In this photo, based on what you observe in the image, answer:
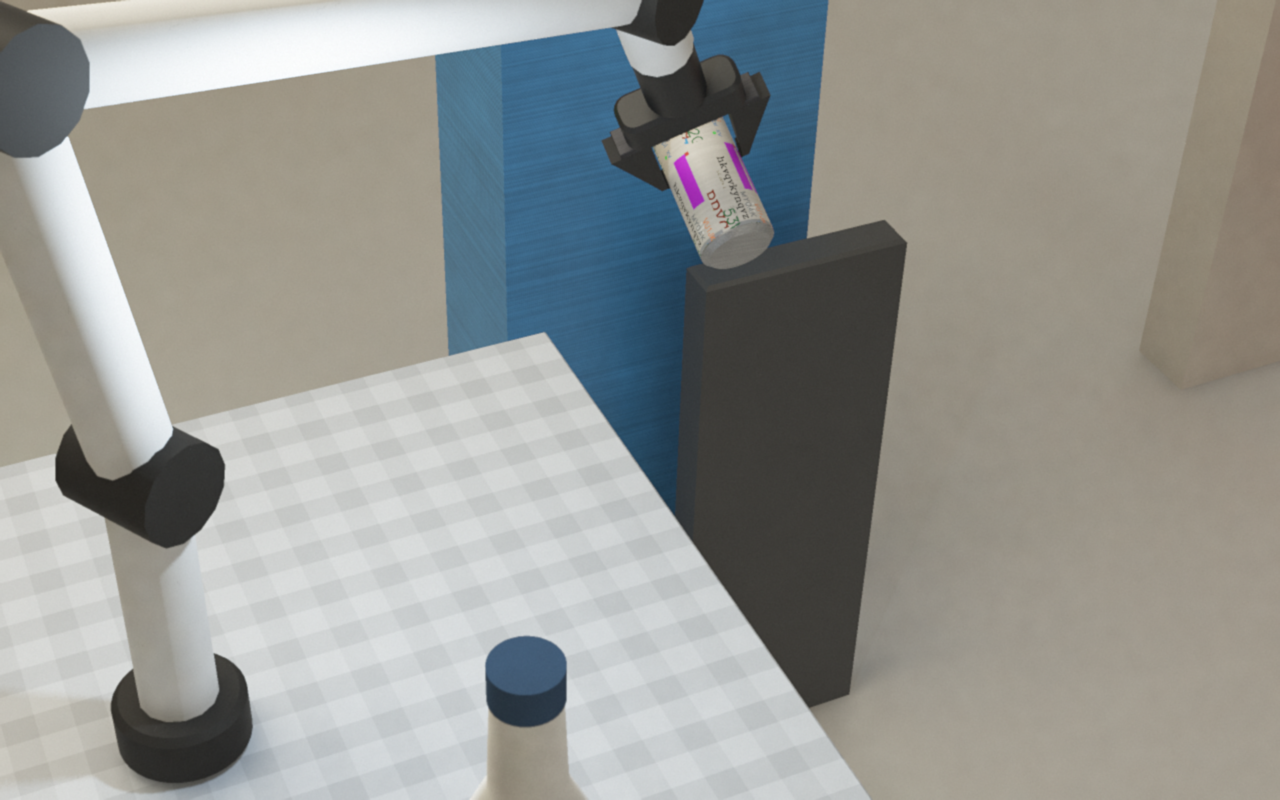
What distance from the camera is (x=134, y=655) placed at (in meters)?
1.030

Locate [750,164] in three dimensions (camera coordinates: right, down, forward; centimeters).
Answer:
(11.2, -23.9, 201.7)

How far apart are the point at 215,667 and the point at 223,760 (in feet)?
0.166

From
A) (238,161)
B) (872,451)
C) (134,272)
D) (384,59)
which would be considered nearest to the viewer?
(384,59)

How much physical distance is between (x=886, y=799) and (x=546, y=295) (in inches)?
29.07

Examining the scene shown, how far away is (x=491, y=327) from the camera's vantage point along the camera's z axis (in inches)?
81.00

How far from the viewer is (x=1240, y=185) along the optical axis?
8.846 feet

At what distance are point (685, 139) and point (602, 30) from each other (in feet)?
1.697

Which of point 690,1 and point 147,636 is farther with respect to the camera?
point 690,1

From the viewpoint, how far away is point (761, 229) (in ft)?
4.397

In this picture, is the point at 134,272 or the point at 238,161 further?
the point at 238,161

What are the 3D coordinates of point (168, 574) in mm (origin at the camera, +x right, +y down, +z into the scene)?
(-235, 87, 989)

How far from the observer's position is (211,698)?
41.68 inches

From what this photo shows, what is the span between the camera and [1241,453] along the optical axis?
2.799 metres

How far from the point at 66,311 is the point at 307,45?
6.48 inches

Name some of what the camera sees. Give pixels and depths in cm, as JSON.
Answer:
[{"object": "can", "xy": [715, 195], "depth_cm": 134.2}]

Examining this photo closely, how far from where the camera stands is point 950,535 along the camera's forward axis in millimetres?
2649

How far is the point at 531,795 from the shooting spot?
0.744 metres
